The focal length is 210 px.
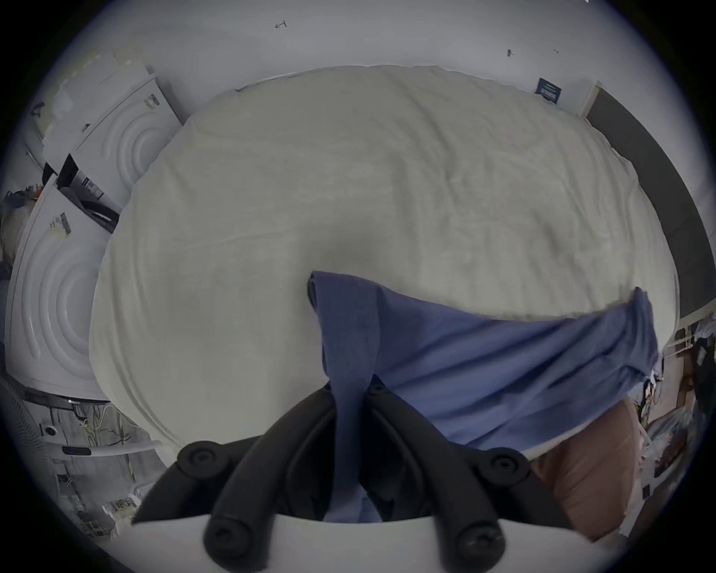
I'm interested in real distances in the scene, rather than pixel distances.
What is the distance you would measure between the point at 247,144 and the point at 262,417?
1.491ft

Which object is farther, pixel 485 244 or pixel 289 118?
pixel 289 118

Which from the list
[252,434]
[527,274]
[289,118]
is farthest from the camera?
[289,118]

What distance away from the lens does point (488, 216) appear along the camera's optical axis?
0.228m

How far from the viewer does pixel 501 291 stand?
200mm

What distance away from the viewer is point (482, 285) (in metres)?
0.204

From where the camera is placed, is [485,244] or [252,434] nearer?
[252,434]

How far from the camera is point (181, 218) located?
0.273 meters

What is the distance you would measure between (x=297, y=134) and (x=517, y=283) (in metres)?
0.415

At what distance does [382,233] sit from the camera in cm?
23.0

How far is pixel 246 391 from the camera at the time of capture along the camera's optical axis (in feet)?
0.615

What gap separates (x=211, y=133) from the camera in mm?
370

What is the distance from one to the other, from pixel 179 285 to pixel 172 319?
0.161 feet

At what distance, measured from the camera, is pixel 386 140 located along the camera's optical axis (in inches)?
11.15

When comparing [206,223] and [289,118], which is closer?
[206,223]

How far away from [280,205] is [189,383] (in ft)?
0.854

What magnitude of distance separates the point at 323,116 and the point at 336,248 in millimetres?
314

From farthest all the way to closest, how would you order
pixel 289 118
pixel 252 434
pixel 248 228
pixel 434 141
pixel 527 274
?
pixel 289 118 > pixel 434 141 > pixel 248 228 > pixel 527 274 > pixel 252 434

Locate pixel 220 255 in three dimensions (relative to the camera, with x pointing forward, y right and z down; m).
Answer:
(0.239, -0.181, -0.042)

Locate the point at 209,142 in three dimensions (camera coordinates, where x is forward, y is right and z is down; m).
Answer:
(0.349, -0.363, -0.353)

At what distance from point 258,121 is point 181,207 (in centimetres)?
26.1

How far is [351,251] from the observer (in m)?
0.226

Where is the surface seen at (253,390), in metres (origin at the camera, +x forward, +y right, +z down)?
(0.188, -0.110, 0.108)
